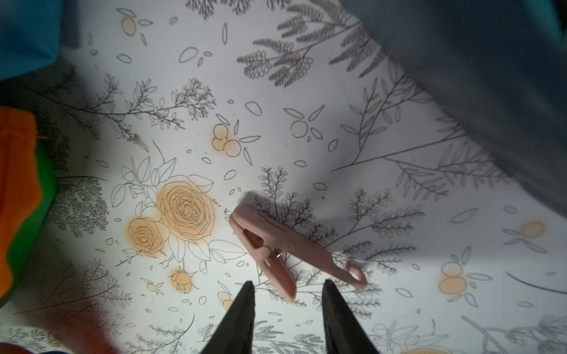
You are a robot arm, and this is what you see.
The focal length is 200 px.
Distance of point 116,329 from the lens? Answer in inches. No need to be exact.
7 in.
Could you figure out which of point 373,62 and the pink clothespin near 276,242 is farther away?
The pink clothespin near 276,242.
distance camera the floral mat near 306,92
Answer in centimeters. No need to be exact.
9 cm.
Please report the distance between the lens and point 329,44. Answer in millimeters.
82 mm.
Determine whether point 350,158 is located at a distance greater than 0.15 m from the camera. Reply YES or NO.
NO.
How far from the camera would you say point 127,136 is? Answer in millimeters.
114 mm.
